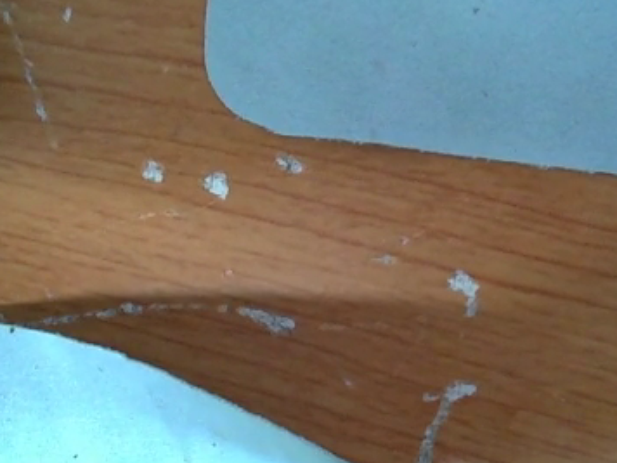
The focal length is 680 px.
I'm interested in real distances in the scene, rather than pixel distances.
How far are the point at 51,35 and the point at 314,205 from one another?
0.185 ft

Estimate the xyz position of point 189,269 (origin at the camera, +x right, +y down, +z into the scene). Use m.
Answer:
(-0.021, 0.007, 0.122)

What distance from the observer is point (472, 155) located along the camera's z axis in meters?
0.105

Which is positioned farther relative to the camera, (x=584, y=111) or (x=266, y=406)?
(x=266, y=406)

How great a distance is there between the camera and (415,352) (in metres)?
0.111

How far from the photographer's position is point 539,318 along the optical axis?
10.4cm

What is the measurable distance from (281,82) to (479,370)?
57mm

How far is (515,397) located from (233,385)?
0.050 meters

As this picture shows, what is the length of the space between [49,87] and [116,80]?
0.014 m

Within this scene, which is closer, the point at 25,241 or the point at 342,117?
the point at 342,117

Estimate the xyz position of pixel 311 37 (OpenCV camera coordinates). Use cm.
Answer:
(0.1, -3.1, 11.1)

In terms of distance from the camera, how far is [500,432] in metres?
0.108

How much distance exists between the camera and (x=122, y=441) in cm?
13.1

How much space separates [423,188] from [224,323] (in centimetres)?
4.3

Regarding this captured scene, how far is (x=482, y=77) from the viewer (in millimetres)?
103

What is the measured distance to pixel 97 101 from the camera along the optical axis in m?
0.124

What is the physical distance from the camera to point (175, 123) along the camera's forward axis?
0.120 meters

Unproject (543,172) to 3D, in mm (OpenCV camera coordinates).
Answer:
(36, -9, 102)

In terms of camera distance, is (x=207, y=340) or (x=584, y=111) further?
(x=207, y=340)

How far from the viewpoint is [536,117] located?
0.332ft

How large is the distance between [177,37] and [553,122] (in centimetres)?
6.3
